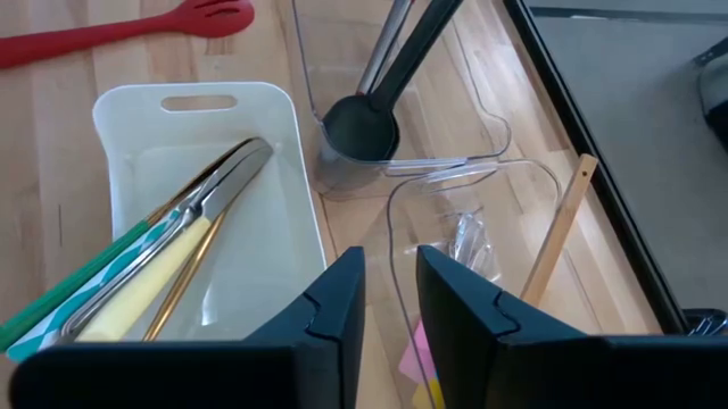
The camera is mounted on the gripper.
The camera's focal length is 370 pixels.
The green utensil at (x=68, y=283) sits 0.21 m from the camera.
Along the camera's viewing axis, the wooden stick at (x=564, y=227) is 0.32 m out.
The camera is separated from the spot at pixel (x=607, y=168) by 0.47 m.
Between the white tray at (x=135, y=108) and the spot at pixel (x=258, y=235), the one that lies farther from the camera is the spot at pixel (x=258, y=235).
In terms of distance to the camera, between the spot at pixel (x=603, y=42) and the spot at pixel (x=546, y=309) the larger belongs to the spot at pixel (x=603, y=42).
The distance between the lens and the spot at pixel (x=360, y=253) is 0.10 m.
